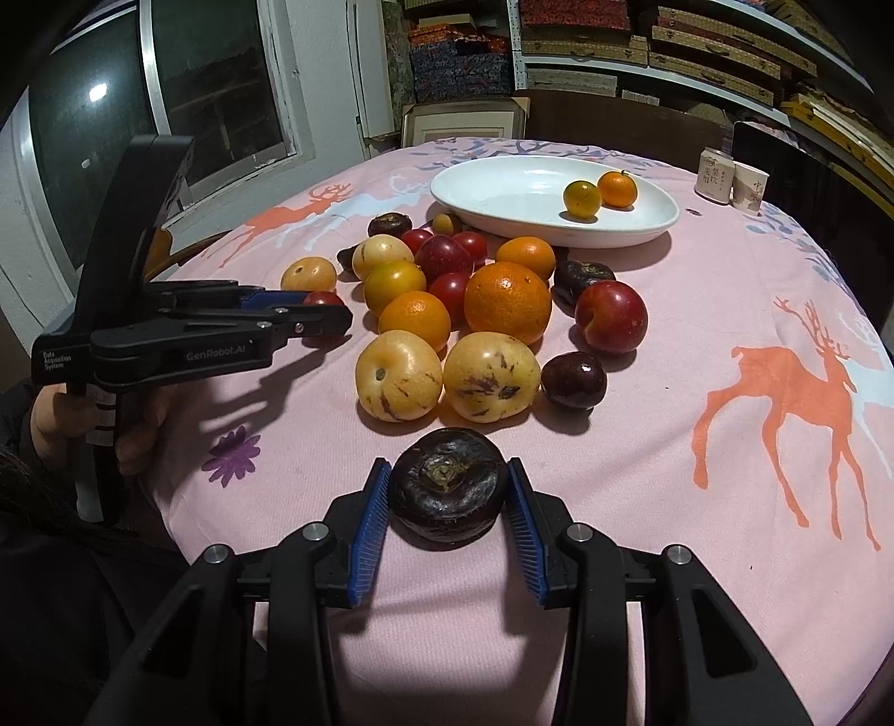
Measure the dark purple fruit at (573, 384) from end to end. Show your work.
Physical span ≈ 2.5 cm
Edges: (571, 409), (576, 351)
Span in pixels = √((576 − 571)² + (409 − 351)²) = 58 px
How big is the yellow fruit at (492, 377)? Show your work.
Physical span ≈ 4.0 cm
Edges: (443, 377), (540, 377)
Span in pixels = 540 − 443 = 97 px
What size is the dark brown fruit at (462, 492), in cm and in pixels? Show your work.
Physical span ≈ 3.9 cm
Edges: (400, 456), (498, 513)
Span in pixels = √((498 − 400)² + (513 − 456)²) = 113 px
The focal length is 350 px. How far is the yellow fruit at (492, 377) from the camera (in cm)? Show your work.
Distance = focal length × physical span ÷ span in pixels = 350 × 4.0 ÷ 97 = 14.4 cm
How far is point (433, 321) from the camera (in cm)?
17.1
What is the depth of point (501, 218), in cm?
23.2
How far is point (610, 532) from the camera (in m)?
0.110
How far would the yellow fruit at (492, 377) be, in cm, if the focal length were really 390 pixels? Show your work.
Distance = focal length × physical span ÷ span in pixels = 390 × 4.0 ÷ 97 = 16.1 cm
